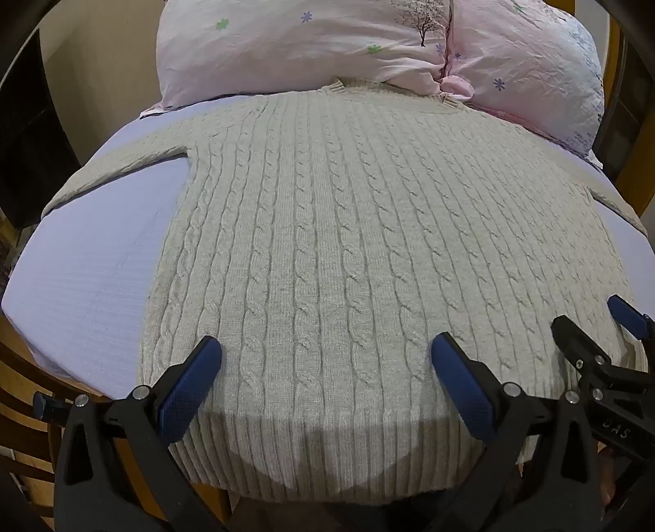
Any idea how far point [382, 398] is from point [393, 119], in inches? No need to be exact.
Roughly 10 inches.
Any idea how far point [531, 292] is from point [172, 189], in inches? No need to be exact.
My estimate is 11 inches.
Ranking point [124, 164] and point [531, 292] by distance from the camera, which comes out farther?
Probably point [124, 164].
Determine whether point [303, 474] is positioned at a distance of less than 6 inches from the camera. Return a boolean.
True
